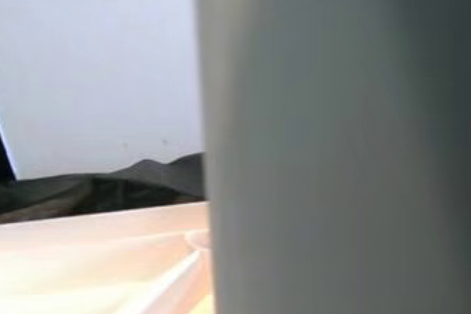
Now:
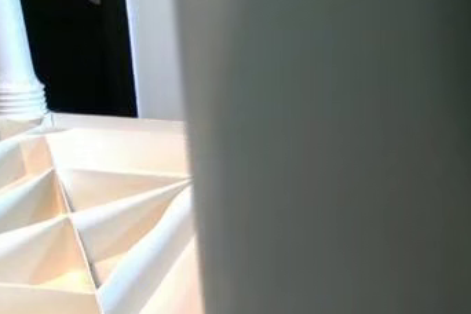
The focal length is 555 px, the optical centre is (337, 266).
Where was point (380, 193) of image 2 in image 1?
out of view
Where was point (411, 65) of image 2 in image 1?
out of view
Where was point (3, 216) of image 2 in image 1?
out of view
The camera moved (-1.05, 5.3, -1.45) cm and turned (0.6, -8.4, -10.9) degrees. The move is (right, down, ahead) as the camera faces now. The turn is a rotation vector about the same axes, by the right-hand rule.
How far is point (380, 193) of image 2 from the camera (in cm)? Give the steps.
Match in image 1: out of view, so can't triangulate
Estimated depth ≈ 5.1 cm
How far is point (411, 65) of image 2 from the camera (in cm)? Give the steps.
Match in image 1: out of view, so can't triangulate
Estimated depth ≈ 4.7 cm
